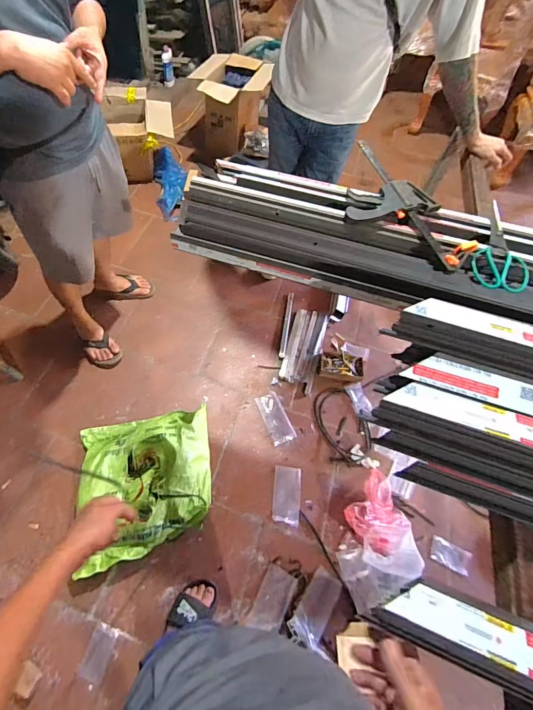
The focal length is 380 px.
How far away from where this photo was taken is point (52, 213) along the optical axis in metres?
0.971

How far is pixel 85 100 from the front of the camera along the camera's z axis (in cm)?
82.9

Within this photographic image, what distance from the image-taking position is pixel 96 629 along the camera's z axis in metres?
1.212

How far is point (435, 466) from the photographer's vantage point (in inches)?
25.77

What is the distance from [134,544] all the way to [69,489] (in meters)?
0.307

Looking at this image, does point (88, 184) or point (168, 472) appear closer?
point (88, 184)

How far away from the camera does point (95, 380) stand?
4.988 feet

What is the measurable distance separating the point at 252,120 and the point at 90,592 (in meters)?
2.367

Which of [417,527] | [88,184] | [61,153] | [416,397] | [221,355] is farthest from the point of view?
[221,355]

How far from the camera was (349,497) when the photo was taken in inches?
58.23

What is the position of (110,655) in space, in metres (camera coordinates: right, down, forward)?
(-0.444, 0.806, 1.196)

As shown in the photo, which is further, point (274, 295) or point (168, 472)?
point (274, 295)

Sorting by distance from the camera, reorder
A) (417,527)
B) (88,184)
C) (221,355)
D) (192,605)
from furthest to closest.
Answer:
(221,355), (417,527), (192,605), (88,184)

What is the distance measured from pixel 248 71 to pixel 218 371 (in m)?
1.760

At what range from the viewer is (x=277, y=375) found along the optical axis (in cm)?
162.9

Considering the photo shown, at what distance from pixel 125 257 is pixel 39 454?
995mm

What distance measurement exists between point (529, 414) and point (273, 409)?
3.369ft

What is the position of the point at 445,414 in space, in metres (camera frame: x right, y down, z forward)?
(0.247, 0.072, 0.590)

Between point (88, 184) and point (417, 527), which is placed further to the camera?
point (417, 527)

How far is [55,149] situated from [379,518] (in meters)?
1.462

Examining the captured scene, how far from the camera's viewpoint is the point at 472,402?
23.70 inches

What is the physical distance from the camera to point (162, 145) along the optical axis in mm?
2214

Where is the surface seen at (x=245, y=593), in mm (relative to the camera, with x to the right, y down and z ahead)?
(-76, 690, 1304)
